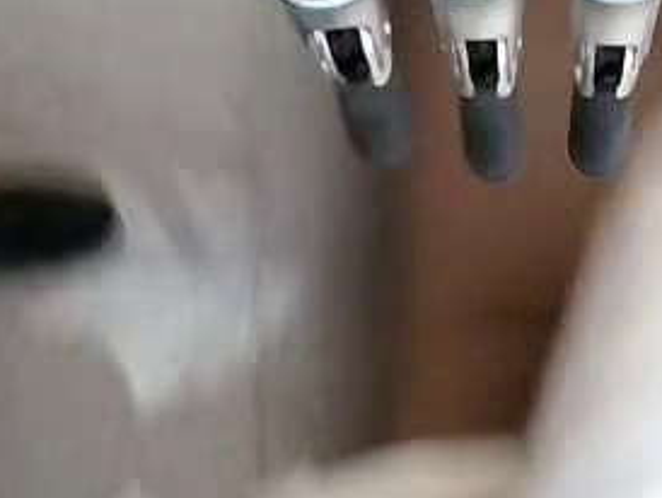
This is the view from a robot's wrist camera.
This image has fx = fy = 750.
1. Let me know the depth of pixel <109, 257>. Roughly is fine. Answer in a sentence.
Pixel <109, 257> sits 68 cm from the camera.
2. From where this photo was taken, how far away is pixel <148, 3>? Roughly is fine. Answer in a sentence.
The distance between the lens and pixel <148, 3> is 70 cm.
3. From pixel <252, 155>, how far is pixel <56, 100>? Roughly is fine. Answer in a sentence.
Pixel <252, 155> and pixel <56, 100> are 15 cm apart.
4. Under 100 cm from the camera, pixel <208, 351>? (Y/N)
Y.
